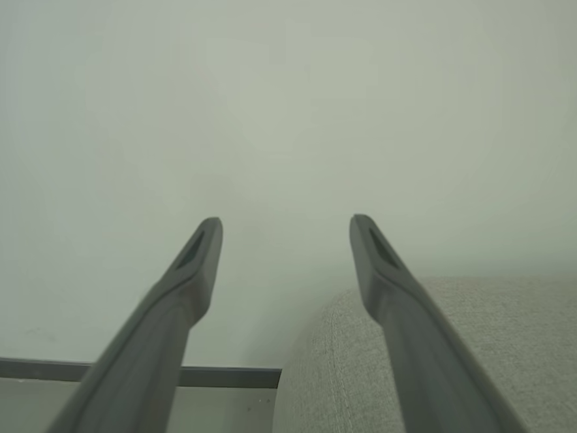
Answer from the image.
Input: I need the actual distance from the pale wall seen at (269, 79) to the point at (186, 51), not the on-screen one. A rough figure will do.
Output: 8 cm.
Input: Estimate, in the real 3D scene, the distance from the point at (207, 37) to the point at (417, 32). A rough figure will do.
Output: 19 cm.
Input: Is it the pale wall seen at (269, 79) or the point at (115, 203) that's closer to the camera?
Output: The pale wall seen at (269, 79).
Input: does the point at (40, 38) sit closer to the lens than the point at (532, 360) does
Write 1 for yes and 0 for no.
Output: 0
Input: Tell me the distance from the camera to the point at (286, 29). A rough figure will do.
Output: 29 cm.
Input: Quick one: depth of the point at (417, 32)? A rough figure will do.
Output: 29 cm.
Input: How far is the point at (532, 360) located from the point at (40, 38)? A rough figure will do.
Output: 46 cm.
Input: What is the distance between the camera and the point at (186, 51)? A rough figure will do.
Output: 29 cm.
